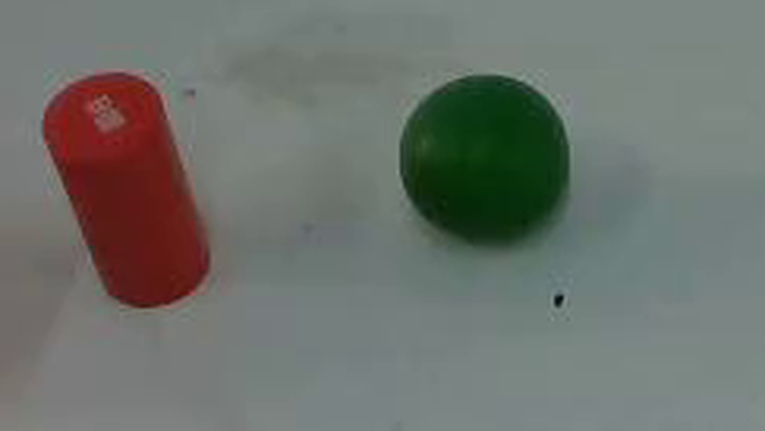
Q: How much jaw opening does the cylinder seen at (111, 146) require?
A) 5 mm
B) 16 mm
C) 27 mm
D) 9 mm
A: C)
